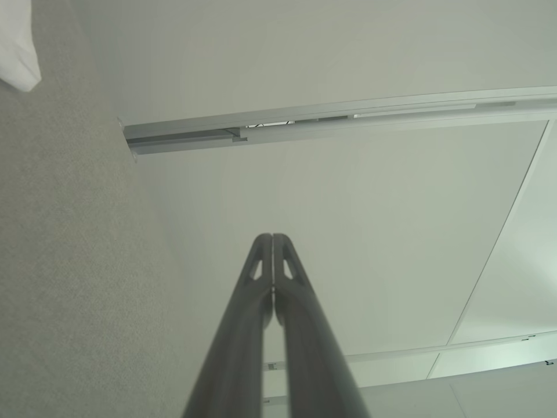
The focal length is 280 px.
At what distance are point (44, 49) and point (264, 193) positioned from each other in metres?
0.549

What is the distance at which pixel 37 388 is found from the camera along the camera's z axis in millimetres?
166

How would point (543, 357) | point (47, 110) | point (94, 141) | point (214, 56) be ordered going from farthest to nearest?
1. point (543, 357)
2. point (214, 56)
3. point (94, 141)
4. point (47, 110)

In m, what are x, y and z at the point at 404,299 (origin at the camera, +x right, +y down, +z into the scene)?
(0.451, 0.326, 1.007)

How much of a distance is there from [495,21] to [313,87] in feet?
1.246

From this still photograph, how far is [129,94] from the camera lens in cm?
57.9

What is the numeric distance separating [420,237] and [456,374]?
0.913 m

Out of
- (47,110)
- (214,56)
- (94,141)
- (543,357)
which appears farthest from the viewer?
(543,357)

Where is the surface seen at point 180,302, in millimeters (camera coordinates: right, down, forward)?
(-163, 156, 470)

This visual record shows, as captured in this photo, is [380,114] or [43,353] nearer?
[43,353]

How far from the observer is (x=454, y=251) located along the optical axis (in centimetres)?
89.9

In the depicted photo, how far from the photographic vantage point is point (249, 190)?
2.404 feet

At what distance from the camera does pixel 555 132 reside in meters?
0.702

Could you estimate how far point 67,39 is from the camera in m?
0.255

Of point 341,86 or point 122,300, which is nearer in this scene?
point 122,300

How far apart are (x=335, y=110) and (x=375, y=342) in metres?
0.954

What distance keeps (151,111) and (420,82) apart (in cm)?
57.3

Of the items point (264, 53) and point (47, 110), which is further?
point (264, 53)

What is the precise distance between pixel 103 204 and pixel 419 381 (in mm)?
1527

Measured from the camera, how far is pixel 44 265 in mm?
188

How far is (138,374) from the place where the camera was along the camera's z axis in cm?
29.0

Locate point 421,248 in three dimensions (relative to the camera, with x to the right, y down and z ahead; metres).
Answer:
(0.448, 0.124, 0.886)

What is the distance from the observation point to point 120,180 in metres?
0.320
